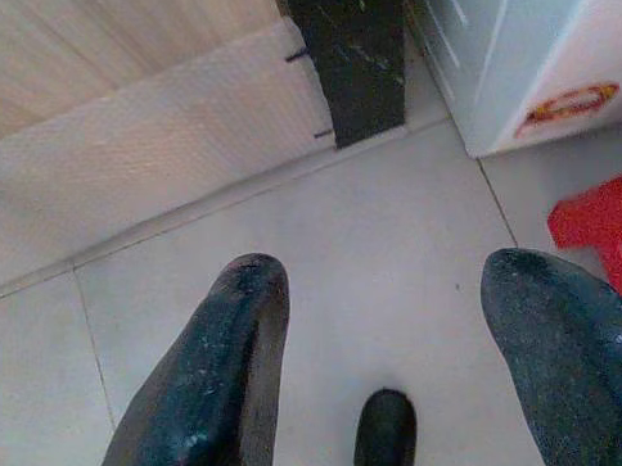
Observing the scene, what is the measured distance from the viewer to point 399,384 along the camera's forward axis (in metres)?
0.65

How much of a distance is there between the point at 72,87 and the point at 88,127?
0.199 ft

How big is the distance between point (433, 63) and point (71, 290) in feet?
1.99

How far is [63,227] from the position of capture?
26.73 inches

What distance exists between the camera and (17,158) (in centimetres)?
50.8

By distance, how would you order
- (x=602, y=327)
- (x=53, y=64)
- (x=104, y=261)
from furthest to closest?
(x=104, y=261), (x=53, y=64), (x=602, y=327)

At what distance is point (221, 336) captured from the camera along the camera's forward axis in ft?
0.23

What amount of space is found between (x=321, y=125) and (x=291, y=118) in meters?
0.06

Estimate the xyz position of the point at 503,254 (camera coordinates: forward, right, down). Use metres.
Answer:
(0.094, 0.036, 0.004)

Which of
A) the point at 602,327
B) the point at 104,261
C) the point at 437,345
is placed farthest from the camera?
the point at 104,261

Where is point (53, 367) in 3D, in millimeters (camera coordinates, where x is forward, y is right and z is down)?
(744, -370, 194)

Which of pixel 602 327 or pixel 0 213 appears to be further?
pixel 0 213

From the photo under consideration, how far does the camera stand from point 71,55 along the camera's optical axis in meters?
0.41

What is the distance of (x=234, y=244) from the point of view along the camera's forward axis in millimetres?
726

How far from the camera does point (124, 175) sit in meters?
0.60

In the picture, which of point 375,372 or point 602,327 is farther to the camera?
point 375,372

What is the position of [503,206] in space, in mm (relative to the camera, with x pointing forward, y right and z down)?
(667, 256, -37)

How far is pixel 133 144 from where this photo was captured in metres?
0.54

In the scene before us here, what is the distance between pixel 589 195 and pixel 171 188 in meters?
0.51

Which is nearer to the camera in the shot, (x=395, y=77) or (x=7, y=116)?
(x=7, y=116)

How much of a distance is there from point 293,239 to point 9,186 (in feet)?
1.12

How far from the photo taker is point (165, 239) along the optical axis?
748 millimetres

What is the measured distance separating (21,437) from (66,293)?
0.21 meters
